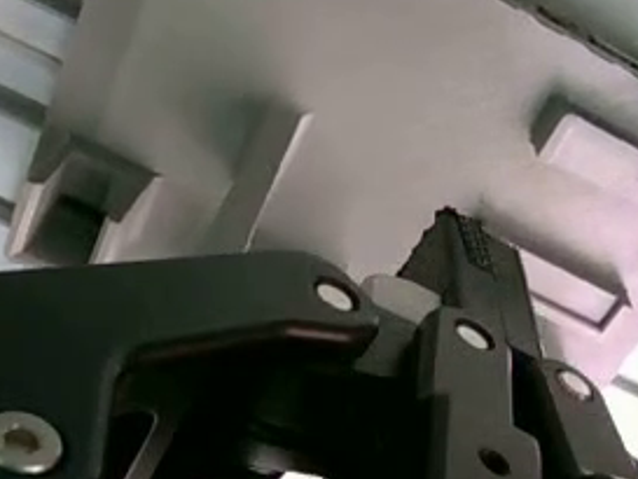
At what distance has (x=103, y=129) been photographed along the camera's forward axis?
1.023 feet

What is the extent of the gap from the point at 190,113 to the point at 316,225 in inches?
2.15

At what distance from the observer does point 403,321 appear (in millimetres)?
134

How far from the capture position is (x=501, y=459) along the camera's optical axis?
0.313 ft

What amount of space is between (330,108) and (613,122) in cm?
8.9

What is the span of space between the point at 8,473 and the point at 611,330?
0.266 metres

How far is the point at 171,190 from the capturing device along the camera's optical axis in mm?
318

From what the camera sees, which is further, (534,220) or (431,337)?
(534,220)

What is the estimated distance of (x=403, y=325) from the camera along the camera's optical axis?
0.132 meters

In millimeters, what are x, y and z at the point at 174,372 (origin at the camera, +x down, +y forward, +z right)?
(14, 98, -15)

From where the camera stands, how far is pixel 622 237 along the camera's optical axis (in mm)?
305

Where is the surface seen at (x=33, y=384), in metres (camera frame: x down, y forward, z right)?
(0.013, 0.083, -0.025)

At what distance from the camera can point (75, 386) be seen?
0.278 ft

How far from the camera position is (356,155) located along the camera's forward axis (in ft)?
0.997

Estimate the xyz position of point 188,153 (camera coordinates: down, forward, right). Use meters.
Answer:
(-0.028, 0.312, -0.042)

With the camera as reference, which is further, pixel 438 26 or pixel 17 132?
pixel 17 132

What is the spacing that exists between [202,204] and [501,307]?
188 millimetres

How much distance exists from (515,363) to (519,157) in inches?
6.88

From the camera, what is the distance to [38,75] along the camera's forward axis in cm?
31.3

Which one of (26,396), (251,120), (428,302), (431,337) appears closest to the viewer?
(26,396)

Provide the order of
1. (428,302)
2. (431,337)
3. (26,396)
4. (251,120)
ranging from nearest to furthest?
(26,396)
(431,337)
(428,302)
(251,120)

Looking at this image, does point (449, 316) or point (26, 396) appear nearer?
point (26, 396)

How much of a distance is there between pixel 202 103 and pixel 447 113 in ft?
0.255
